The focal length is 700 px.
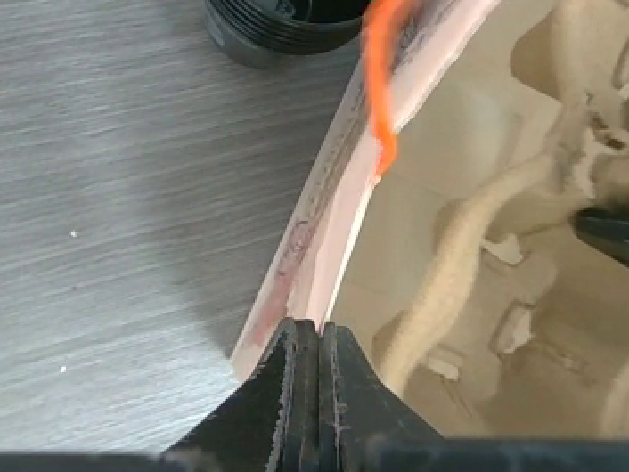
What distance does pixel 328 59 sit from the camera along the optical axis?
0.41 metres

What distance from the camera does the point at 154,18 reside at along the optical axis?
1.274 feet

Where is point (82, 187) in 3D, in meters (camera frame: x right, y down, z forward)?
(-0.124, -0.026, 0.379)

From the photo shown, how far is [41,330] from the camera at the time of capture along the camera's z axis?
1.228 feet

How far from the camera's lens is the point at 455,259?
0.18 meters

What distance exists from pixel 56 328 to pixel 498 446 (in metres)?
0.37

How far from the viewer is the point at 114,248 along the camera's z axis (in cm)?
38.4

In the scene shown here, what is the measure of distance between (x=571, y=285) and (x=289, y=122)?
0.21m

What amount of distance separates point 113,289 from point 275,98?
0.461 feet

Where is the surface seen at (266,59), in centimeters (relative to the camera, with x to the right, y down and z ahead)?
(-2.5, -9.4, 37.5)

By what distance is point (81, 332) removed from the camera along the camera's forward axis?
37.9cm

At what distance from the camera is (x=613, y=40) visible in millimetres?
234

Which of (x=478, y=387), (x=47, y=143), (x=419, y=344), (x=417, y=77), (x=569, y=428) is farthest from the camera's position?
(x=47, y=143)

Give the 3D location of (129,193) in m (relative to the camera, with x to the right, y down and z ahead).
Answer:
(-0.101, -0.023, 0.385)

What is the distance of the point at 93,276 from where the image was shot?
0.38 metres

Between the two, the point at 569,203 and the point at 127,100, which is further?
the point at 127,100

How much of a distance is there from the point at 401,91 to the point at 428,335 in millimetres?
66

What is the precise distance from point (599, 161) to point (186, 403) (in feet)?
0.91

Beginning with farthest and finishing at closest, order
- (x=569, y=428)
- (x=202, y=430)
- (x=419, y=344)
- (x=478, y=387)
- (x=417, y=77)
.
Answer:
(x=478, y=387), (x=569, y=428), (x=419, y=344), (x=417, y=77), (x=202, y=430)

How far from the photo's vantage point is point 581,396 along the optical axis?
0.741ft

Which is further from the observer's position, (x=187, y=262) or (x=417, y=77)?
(x=187, y=262)

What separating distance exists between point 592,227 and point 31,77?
299mm

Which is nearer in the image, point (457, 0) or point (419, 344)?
point (457, 0)
